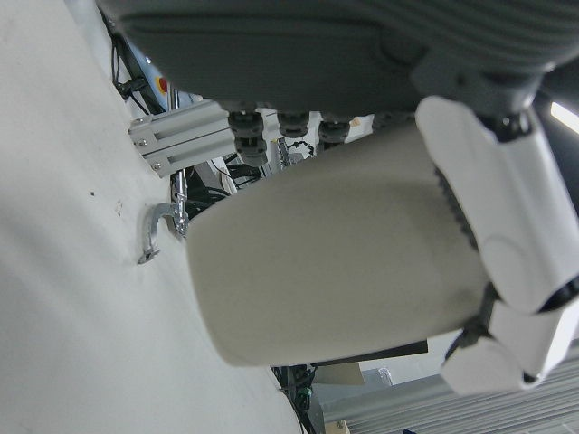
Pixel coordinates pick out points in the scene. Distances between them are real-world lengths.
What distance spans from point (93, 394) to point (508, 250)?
0.910 ft

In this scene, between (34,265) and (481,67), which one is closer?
(481,67)

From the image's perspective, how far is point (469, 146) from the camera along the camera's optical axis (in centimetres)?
7.4

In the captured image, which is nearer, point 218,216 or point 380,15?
point 380,15

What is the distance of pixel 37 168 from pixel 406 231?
0.270m

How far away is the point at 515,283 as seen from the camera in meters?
0.078

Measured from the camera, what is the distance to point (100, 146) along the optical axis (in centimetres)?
38.7

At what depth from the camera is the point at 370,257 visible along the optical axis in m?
0.107

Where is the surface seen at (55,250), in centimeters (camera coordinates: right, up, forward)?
(-15.5, -2.3, 27.5)

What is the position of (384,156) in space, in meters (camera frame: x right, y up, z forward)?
(0.025, 0.016, 0.111)

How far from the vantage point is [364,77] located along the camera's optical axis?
3.32 inches

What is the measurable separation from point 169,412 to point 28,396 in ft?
0.545

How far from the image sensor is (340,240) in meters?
0.109

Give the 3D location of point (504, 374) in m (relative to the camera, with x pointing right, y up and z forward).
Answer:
(0.049, -0.037, 0.096)

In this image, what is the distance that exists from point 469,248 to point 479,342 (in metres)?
0.022

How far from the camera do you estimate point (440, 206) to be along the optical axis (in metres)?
0.105

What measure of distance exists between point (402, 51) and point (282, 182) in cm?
5.4

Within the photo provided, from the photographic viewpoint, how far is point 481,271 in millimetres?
103

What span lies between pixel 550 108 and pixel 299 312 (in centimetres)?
10.4

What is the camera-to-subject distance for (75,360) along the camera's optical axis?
0.261 metres

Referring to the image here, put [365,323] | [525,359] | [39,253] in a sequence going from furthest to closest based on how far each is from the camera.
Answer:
[39,253] > [365,323] > [525,359]

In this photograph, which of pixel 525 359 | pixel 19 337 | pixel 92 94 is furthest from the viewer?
pixel 92 94

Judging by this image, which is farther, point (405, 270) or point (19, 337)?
point (19, 337)
